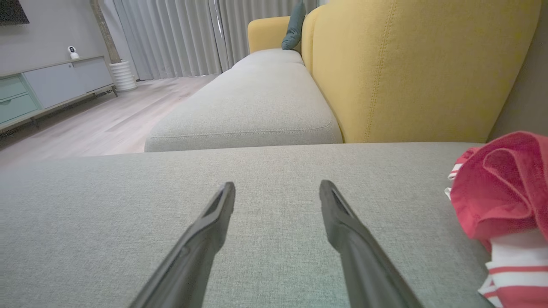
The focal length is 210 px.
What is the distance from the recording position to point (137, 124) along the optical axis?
1.67m

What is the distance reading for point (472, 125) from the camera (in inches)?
17.19

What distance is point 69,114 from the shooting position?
2.15m

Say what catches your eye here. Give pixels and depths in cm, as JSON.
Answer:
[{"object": "yellow backrest", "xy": [406, 64], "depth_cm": 38.4}]

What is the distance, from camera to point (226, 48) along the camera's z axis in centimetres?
326.1

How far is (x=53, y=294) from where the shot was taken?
0.17 metres

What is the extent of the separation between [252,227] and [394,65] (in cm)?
40.1

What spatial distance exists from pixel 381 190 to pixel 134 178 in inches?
13.36

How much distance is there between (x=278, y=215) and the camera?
0.714 feet

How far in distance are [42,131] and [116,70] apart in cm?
138.1

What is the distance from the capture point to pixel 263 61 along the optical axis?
1.43m

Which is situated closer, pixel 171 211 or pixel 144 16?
pixel 171 211

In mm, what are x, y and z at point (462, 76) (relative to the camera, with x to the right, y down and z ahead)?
(355, -179, 384)

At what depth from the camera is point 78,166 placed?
14.84 inches

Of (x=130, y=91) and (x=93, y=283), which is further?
(x=130, y=91)

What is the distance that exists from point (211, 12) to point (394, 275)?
3.87m

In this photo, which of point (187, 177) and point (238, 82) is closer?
point (187, 177)

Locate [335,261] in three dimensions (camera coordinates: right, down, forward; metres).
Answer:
(0.051, 0.074, 0.173)
